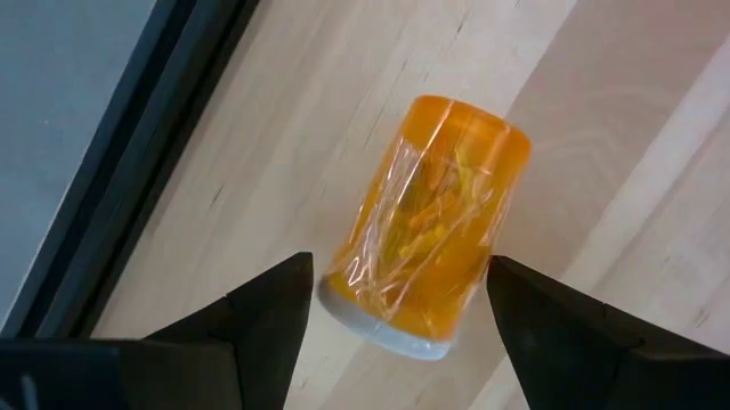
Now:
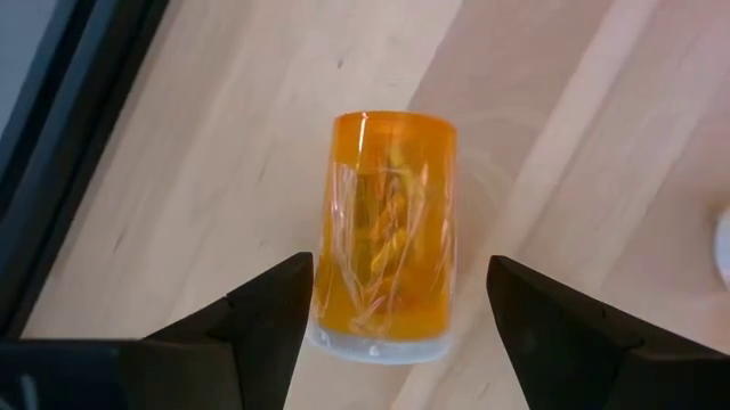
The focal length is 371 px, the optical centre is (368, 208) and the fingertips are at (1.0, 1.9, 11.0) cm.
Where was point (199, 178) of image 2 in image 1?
[301, 140]
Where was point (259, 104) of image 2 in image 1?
[369, 67]
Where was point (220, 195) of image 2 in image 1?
[323, 159]
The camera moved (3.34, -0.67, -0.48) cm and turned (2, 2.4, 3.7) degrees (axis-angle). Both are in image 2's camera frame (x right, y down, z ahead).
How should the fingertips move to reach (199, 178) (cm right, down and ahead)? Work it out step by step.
Same point in image 1: (301, 140)
Lens distortion: small
Corrected for the turn = (301, 140) rotated by (-2, -2.4, -3.7) degrees = (281, 158)
Disparity in x = 281 - 199 = 82 px
Pixels from centre = 281 - 368 = -87 px
Depth = (focal length * move right - pixels from centre * move ahead) / disparity = (371 * 3.34 - (-87) * (-0.48)) / 82 = (1239.14 - 41.76) / 82 = 1197.38 / 82 = 14.6 cm
Right of the camera = (x - centre x) * depth / focal length = (199 - 368) * 14.6 / 371 = -6.7 cm
Down from the camera = (y - centre y) * depth / focal length = (178 - 208) * 14.6 / 371 = -1.2 cm
Offset = (right, down, depth) - fingertips = (-6.7, -1.2, 14.6) - (1.0, 1.9, 11.0) = (-7.7, -3.1, 3.6) cm
If I closed now, would that point be between the fingertips? no
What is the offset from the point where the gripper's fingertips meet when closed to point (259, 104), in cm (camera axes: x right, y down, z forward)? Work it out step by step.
Same point in image 1: (369, 67)
Lens distortion: small
Corrected for the turn = (369, 67) rotated by (-2, -2.4, -3.7) degrees = (345, 82)
Disparity in x = 345 - 259 = 86 px
Pixels from centre = 345 - 368 = -23 px
Depth = (focal length * move right - pixels from centre * move ahead) / disparity = (371 * 3.34 - (-23) * (-0.48)) / 86 = (1239.14 - 11.04) / 86 = 1228.1 / 86 = 14.3 cm
Right of the camera = (x - centre x) * depth / focal length = (259 - 368) * 14.3 / 371 = -4.2 cm
Down from the camera = (y - centre y) * depth / focal length = (104 - 208) * 14.3 / 371 = -4.0 cm
Offset = (right, down, depth) - fingertips = (-4.2, -4.0, 14.3) - (1.0, 1.9, 11.0) = (-5.2, -5.9, 3.3) cm
If I closed now, would that point be between the fingertips? no
